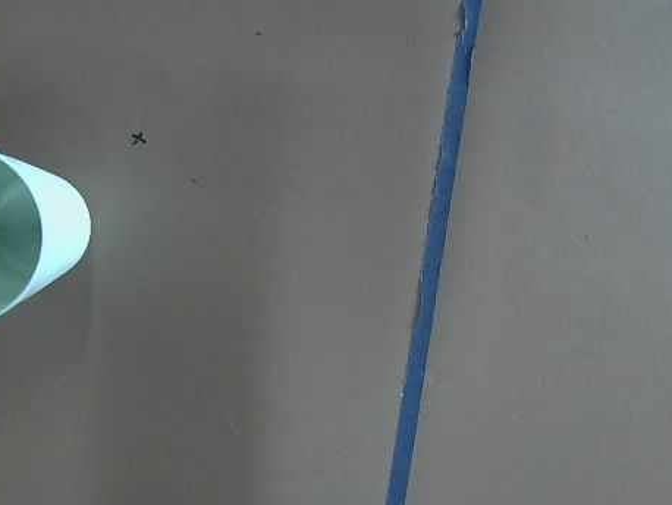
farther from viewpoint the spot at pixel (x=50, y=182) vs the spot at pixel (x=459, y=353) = spot at pixel (x=459, y=353)
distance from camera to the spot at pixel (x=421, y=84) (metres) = 0.355
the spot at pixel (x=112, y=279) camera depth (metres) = 0.363
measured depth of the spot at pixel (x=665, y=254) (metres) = 0.364
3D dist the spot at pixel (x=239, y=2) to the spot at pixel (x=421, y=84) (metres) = 0.105
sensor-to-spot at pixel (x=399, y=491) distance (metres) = 0.374
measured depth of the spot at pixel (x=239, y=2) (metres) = 0.351
